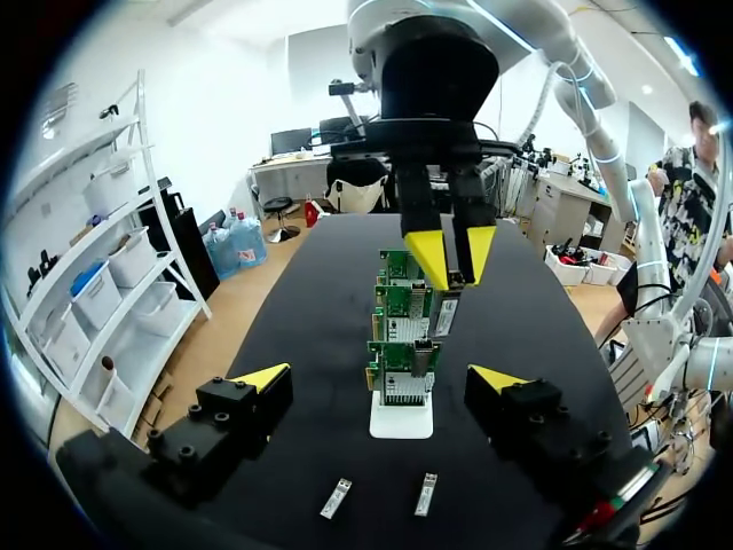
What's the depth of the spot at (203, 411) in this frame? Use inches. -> That's 2.3in.
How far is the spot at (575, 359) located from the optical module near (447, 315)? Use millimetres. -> 364mm
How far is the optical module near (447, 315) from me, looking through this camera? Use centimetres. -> It's about 15.9cm away.
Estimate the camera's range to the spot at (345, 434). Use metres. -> I'd say 0.260m.
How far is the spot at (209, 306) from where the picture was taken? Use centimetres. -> Somewhere near 151.4cm.
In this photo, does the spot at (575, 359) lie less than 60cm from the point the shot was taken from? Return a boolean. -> true
